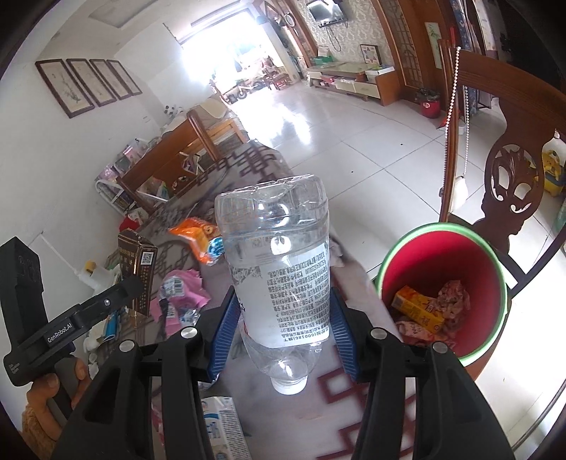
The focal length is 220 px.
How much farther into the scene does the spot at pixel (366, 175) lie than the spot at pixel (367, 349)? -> approximately 4 feet
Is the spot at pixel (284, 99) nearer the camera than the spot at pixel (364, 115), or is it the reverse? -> the spot at pixel (364, 115)
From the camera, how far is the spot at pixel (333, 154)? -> approximately 6 feet
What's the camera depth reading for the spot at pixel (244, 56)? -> approximately 12 feet
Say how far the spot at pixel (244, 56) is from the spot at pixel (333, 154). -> approximately 14 feet
